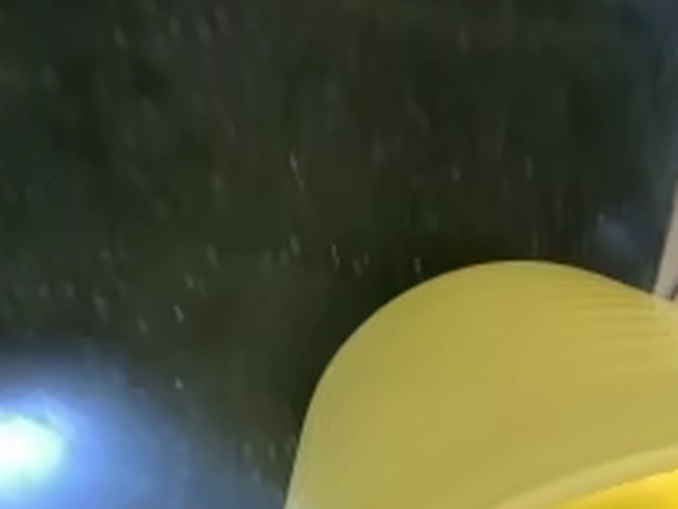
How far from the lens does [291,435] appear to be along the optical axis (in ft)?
0.505

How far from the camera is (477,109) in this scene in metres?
0.156

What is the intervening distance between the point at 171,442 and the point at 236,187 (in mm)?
37

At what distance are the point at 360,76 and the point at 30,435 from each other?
0.218 feet

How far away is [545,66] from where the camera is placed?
0.159m

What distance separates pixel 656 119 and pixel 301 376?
6.6 cm

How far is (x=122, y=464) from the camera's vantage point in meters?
0.145

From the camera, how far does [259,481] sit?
6.06 inches

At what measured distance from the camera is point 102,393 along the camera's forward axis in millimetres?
142

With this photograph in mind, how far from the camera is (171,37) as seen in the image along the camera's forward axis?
13.7cm

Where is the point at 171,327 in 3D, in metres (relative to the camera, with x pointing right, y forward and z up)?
(-0.023, 0.144, -0.010)

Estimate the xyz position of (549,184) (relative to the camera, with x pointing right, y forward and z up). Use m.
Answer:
(0.030, 0.163, 0.010)

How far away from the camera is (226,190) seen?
144mm

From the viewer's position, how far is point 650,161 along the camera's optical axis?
16.7 centimetres

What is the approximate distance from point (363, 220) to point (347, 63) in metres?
0.022

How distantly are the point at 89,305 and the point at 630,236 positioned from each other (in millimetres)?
84

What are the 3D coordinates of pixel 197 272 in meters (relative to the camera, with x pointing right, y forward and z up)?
(-0.020, 0.144, -0.003)
